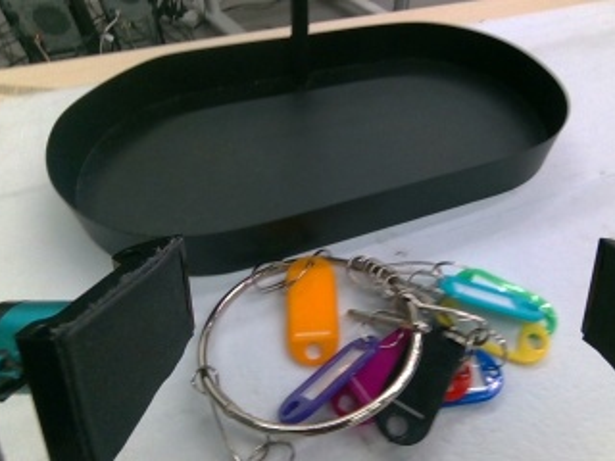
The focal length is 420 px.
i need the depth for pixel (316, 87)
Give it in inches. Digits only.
11.7
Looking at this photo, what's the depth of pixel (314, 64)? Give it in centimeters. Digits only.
30.2
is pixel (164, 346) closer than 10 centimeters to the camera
yes
